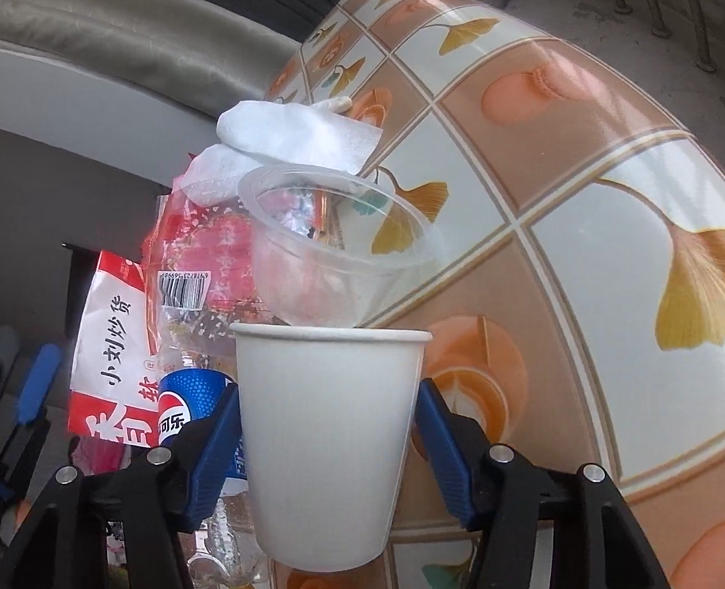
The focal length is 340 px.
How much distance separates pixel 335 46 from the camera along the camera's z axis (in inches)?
12.95

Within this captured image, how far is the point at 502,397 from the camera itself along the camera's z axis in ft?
0.352

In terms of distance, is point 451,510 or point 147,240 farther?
point 147,240

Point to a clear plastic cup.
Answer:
(331, 255)

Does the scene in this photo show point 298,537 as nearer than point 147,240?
Yes

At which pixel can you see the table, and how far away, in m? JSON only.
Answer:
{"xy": [579, 271], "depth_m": 0.096}

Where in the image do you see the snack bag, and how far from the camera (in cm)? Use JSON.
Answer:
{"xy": [110, 343], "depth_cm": 21.4}

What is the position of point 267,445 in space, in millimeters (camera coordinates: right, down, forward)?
(-28, 45, 91)

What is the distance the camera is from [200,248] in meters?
0.209

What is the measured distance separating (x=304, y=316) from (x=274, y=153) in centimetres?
11.4

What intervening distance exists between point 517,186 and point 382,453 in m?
0.110

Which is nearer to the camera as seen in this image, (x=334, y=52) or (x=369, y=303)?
(x=369, y=303)

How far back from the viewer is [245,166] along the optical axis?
221 millimetres

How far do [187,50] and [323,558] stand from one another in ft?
3.145

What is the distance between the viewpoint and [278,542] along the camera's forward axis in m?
0.090

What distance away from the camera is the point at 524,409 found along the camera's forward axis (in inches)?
3.92

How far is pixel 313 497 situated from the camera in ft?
0.290

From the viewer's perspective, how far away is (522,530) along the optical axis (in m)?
0.050

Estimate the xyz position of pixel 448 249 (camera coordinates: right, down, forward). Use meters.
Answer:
(0.037, -0.020, 0.143)

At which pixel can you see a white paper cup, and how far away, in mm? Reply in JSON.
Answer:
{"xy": [325, 437], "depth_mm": 89}

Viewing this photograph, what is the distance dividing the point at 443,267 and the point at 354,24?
0.355 metres
